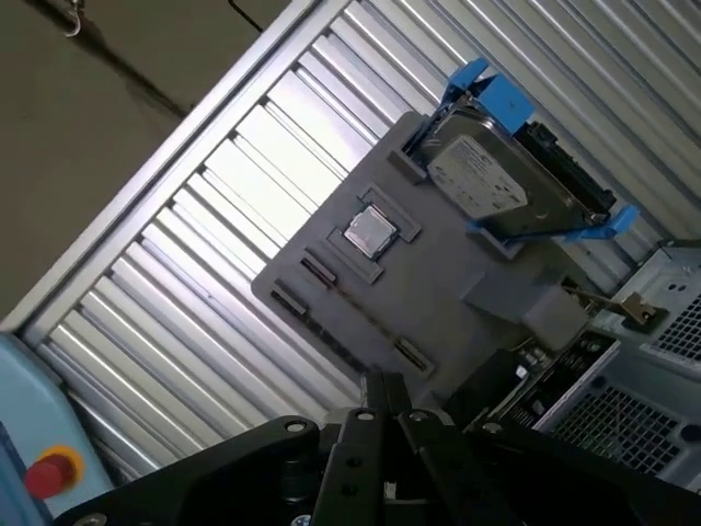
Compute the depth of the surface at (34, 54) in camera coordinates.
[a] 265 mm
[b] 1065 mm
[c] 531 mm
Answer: b
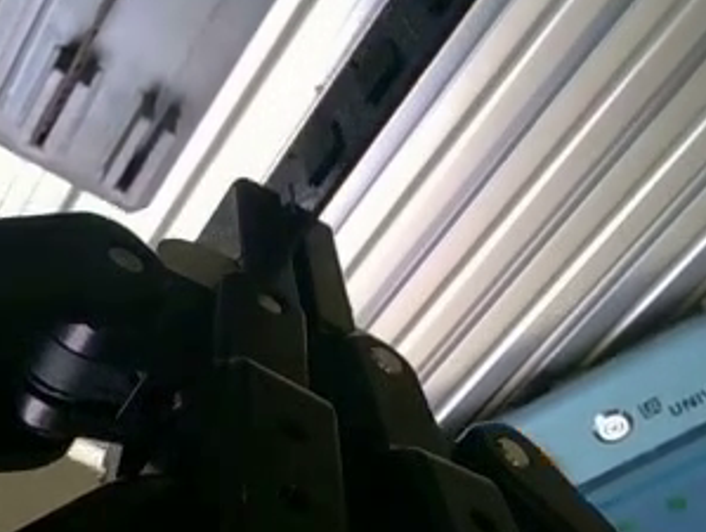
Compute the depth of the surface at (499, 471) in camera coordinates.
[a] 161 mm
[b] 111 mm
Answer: b
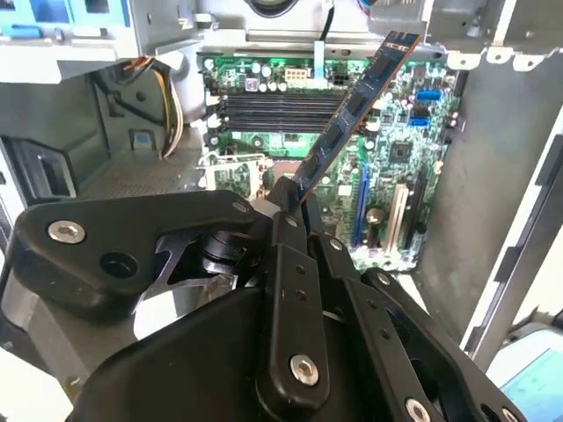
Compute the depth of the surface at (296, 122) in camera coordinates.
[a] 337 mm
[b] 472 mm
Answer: a
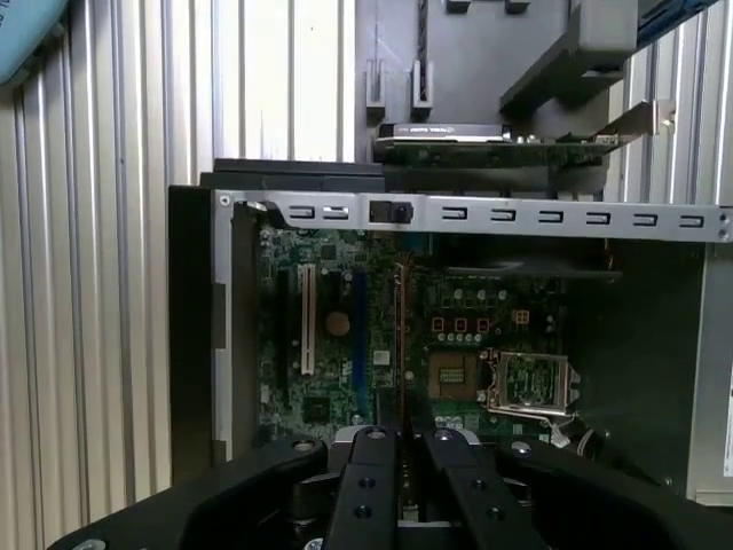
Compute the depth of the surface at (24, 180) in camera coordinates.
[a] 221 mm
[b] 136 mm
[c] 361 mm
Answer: c
